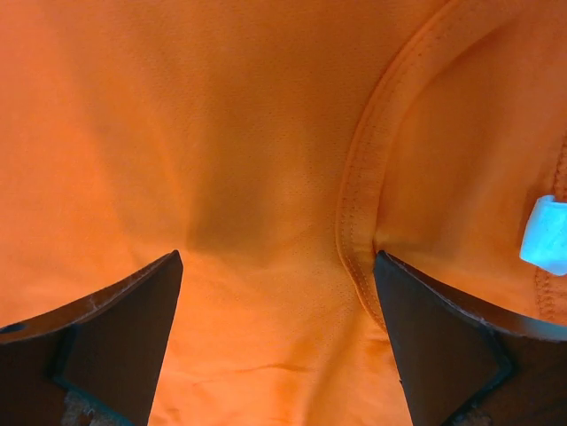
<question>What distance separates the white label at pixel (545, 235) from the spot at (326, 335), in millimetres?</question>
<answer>106 millimetres</answer>
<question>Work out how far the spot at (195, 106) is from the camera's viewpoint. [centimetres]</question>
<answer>12.7 centimetres</answer>
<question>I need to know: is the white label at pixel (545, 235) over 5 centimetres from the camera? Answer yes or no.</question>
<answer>yes</answer>
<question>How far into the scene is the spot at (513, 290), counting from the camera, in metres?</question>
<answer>0.146 metres</answer>
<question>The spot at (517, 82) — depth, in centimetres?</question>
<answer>10.5 centimetres</answer>
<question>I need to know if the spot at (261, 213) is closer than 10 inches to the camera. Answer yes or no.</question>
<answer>yes</answer>
